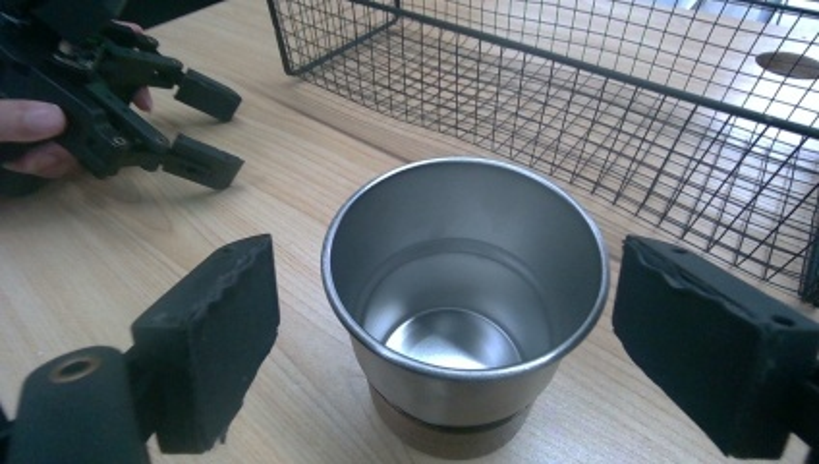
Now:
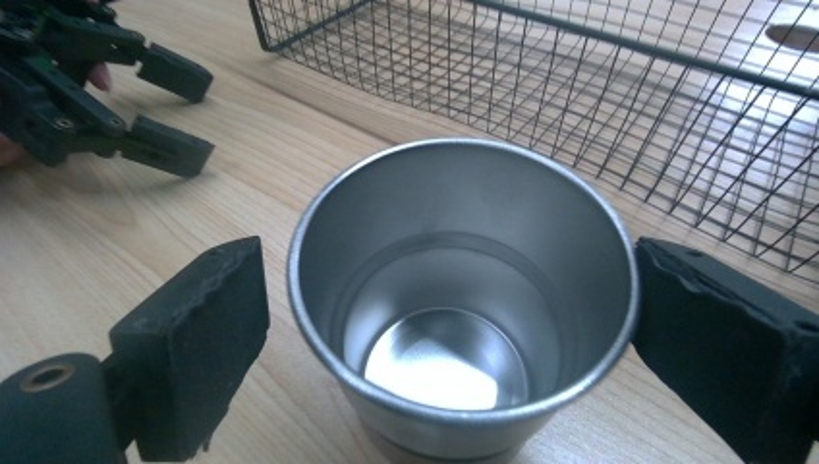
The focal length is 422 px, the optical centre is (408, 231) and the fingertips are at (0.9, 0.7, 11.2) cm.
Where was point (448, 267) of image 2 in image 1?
[453, 270]
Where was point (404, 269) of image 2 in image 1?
[415, 272]
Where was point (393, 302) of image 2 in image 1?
[405, 301]
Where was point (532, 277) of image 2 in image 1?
[526, 277]
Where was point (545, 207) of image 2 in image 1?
[536, 216]
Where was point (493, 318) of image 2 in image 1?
[492, 316]
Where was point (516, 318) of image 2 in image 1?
[512, 314]
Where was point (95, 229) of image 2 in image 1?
[137, 234]
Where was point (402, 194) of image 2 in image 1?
[414, 204]
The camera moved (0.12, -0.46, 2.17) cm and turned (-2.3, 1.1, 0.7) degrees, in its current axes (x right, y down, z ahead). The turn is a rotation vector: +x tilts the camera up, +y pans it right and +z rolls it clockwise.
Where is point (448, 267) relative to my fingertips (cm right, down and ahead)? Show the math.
In image 1: (453, 270)
Lens distortion: small
Corrected for the turn = (453, 270) rotated by (2.3, -1.1, -0.7) degrees = (445, 252)
Shift in y = 252 - 267 = -15 px
Pixels from centre = 252 - 231 = 21 px
Depth = (focal length * move down - pixels from centre * move ahead) / shift = (422 * (-0.46) - 21 * 2.17) / (-15) = (-194.12 - 45.57) / (-15) = -239.69 / (-15) = 16.0 cm
Right of the camera = (x - centre x) * depth / focal length = (448 - 408) * 16.0 / 422 = 1.5 cm
Down from the camera = (y - centre y) * depth / focal length = (267 - 231) * 16.0 / 422 = 1.4 cm
Offset = (right, down, depth) - fingertips = (1.5, 1.4, 16.0) - (0.9, 0.7, 11.2) = (0.6, 0.7, 4.8) cm
Between the fingers? no
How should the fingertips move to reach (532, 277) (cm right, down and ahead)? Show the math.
In image 1: (526, 277)
Lens distortion: small
Corrected for the turn = (526, 277) rotated by (2.3, -1.1, -0.7) degrees = (517, 258)
Shift in y = 258 - 277 = -19 px
Pixels from centre = 258 - 231 = 27 px
Depth = (focal length * move down - pixels from centre * move ahead) / shift = (422 * (-0.46) - 27 * 2.17) / (-19) = (-194.12 - 58.59) / (-19) = -252.71 / (-19) = 13.3 cm
Right of the camera = (x - centre x) * depth / focal length = (532 - 408) * 13.3 / 422 = 3.9 cm
Down from the camera = (y - centre y) * depth / focal length = (277 - 231) * 13.3 / 422 = 1.4 cm
Offset = (right, down, depth) - fingertips = (3.9, 1.4, 13.3) - (0.9, 0.7, 11.2) = (3.0, 0.7, 2.1) cm
Between the fingers? no
